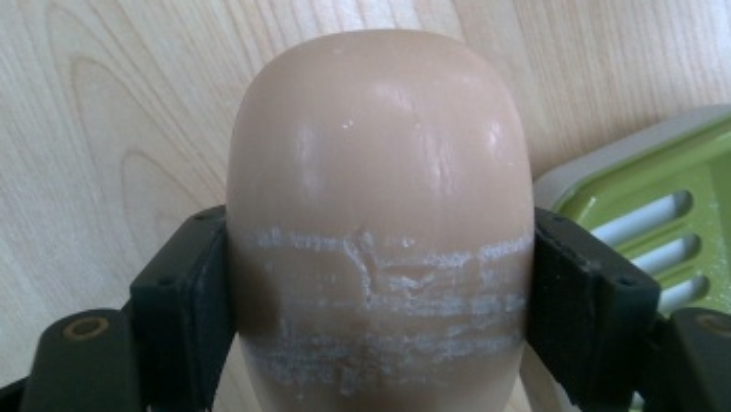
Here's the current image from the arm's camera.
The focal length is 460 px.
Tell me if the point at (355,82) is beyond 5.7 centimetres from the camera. yes
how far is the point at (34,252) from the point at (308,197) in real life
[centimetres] 11.8 centimetres
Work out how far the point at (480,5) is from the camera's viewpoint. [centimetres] 15.1 centimetres
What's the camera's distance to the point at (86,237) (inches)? 5.6 inches
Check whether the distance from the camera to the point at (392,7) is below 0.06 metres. no
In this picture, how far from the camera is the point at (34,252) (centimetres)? 13.9 centimetres
